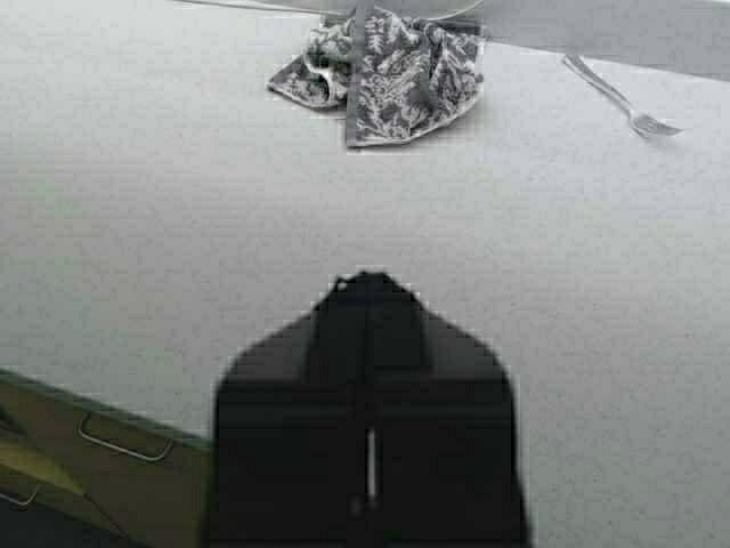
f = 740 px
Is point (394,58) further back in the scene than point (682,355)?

Yes

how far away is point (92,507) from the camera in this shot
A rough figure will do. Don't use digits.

Forty inches

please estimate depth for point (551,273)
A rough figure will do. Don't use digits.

Twenty-five inches

